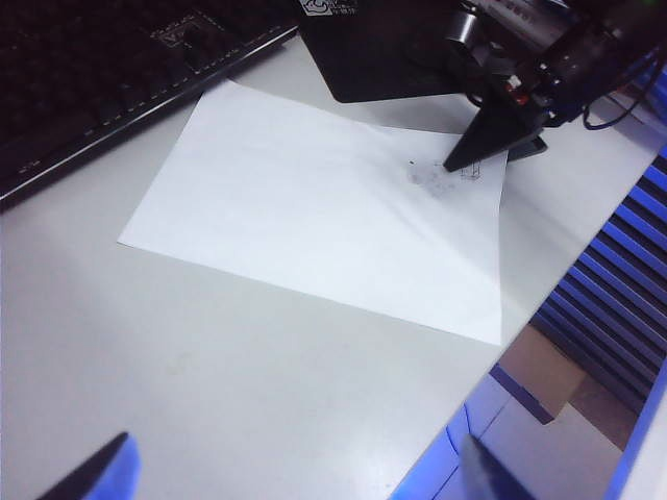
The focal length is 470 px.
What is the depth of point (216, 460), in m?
0.278
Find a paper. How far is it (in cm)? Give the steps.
Pixel: (324, 208)
Endpoints: (168, 157), (498, 246)
Span in pixels = sqrt((498 - 168)^2 + (246 - 157)^2) = 342 px
True span: about 29.4 cm
Depth = focal length * true span / span in pixels = 470 * 29.4 / 342 = 40.4 cm
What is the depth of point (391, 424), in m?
0.310
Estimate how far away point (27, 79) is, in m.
0.356
